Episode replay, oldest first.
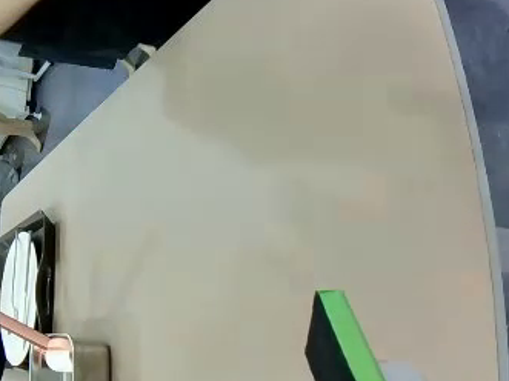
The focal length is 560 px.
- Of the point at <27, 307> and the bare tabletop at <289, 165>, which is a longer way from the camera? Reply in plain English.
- The point at <27, 307> lies farther out.
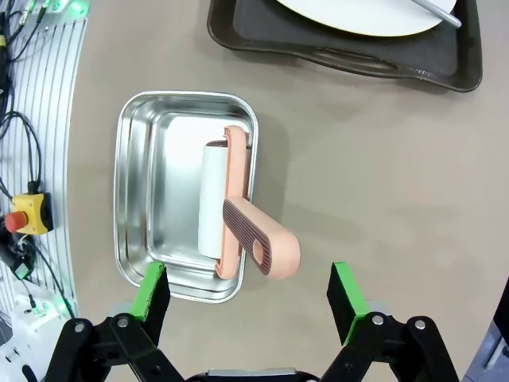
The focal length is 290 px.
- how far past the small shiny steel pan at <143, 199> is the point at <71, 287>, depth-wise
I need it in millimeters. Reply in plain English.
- By about 220 mm.
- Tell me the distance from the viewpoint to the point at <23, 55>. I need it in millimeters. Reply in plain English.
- Somewhere near 446 mm.
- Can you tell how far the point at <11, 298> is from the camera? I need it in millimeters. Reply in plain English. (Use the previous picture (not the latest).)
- 1019 mm.
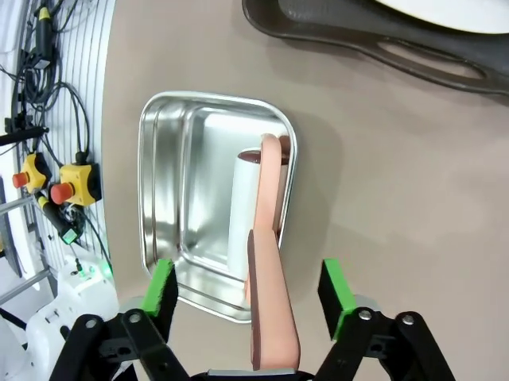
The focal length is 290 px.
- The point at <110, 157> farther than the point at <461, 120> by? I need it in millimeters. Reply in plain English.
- Depth difference is 136 mm.
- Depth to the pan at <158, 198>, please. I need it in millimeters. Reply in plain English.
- Approximately 256 mm.
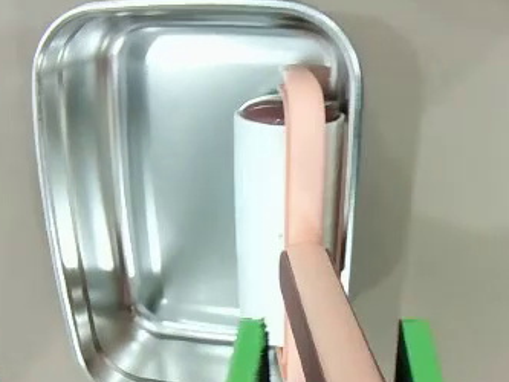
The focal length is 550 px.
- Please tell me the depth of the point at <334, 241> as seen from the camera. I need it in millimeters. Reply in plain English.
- It's roughly 217 mm from the lens.
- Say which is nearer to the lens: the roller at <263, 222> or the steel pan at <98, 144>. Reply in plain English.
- Looks like the roller.
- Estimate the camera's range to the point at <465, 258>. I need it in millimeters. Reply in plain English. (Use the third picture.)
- Looks like 201 mm.
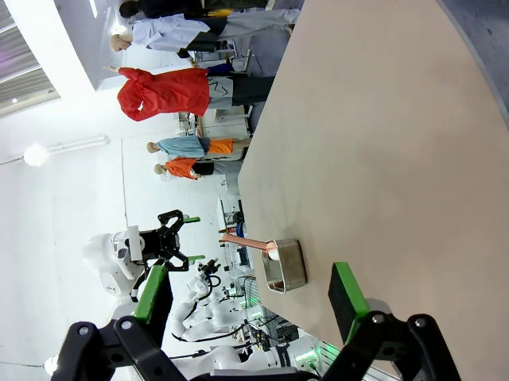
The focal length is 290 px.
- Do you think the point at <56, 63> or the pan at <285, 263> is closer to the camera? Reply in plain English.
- The pan at <285, 263> is nearer.
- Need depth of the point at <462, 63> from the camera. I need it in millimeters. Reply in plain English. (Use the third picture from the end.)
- It's 163 mm away.
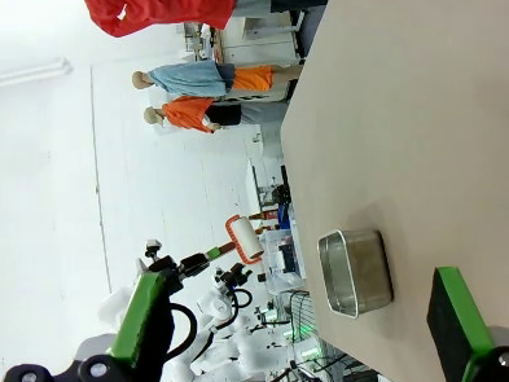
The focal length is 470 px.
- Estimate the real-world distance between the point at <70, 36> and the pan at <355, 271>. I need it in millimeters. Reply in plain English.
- Around 5179 mm.
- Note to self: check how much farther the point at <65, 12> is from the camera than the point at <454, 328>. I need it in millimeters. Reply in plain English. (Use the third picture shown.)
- Estimated 244 mm.
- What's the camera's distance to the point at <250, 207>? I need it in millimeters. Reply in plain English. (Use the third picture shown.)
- Maybe 209 mm.
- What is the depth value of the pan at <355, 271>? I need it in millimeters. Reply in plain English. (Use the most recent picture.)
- That's 600 mm.
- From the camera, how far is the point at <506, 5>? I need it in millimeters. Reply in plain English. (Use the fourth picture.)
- The depth is 211 mm.
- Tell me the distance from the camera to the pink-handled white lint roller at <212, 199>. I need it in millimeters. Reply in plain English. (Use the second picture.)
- I'd estimate 247 mm.
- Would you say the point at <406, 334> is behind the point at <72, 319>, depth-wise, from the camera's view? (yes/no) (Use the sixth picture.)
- No.
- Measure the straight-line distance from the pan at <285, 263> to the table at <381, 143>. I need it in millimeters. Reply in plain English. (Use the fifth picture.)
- Roughly 367 mm.
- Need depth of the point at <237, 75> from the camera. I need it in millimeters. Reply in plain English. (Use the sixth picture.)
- I'd say 4954 mm.
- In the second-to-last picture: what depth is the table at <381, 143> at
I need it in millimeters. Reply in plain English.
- 310 mm from the camera.
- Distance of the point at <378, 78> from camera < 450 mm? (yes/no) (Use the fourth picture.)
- Yes.
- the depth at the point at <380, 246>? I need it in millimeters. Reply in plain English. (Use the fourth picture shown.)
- Roughly 262 mm from the viewpoint.
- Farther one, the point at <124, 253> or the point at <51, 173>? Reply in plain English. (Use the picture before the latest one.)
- The point at <51, 173>, I'd say.
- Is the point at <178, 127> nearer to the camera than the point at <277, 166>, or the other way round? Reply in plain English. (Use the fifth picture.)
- The point at <277, 166> is nearer.
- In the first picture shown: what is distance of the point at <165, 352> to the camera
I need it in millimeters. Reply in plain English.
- The camera is 575 mm from the point at <165, 352>.
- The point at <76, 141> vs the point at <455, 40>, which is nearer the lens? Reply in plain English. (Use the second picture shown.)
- The point at <455, 40> is closest.
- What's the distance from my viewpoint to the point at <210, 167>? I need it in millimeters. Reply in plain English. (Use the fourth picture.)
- Close to 267 mm.
